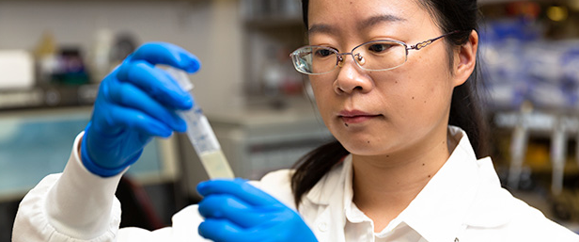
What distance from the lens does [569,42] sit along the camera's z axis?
2.35 m

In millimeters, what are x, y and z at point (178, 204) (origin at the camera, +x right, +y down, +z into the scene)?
(-586, 440, 3205)

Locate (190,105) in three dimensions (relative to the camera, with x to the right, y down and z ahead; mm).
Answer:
(-132, -20, 808)

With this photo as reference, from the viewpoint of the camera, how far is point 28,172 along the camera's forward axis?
287 centimetres

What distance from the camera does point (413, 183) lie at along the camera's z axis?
1.13 metres

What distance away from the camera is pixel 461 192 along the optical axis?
110 cm

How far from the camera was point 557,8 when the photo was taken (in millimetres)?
2574

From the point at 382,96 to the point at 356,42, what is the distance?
10cm

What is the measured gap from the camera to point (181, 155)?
3.21 m

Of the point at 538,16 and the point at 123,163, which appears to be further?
the point at 538,16

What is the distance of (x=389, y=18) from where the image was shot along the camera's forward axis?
1.00 m

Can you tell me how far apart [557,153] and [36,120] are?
2.29 metres

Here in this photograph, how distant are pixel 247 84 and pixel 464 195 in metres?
3.17

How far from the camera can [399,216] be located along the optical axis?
106 centimetres

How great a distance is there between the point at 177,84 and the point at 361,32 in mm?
339

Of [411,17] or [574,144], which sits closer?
[411,17]

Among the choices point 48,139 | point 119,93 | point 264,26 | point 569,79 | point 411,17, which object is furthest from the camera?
point 264,26

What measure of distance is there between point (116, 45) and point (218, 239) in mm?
2732

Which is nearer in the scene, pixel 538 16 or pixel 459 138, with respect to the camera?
pixel 459 138

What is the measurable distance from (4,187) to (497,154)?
86.0 inches

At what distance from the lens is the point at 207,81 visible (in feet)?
13.2

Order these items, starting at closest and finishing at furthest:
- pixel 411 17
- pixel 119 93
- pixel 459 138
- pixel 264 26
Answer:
pixel 119 93 < pixel 411 17 < pixel 459 138 < pixel 264 26

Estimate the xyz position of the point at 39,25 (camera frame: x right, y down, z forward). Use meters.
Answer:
(-1.38, -0.52, 3.36)
